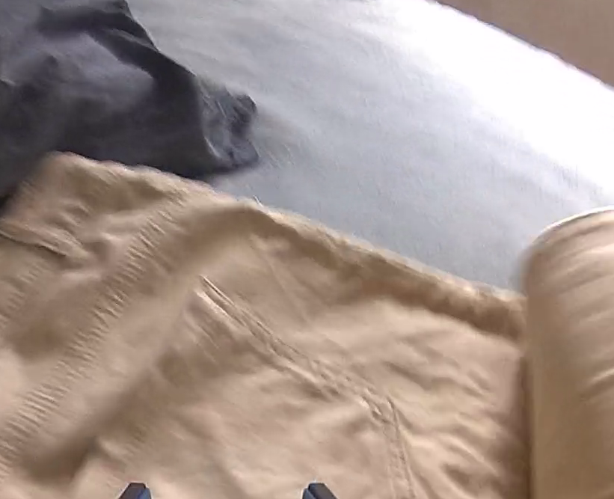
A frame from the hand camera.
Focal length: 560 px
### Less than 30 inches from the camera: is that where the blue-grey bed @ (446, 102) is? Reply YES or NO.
YES

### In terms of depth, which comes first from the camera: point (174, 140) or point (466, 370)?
point (466, 370)

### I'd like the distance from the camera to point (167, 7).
22.9 inches

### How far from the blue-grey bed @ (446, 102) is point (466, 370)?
12.9 inches

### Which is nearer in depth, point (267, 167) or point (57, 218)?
point (57, 218)

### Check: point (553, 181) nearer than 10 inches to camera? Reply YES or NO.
NO

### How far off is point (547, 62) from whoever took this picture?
28.1 inches

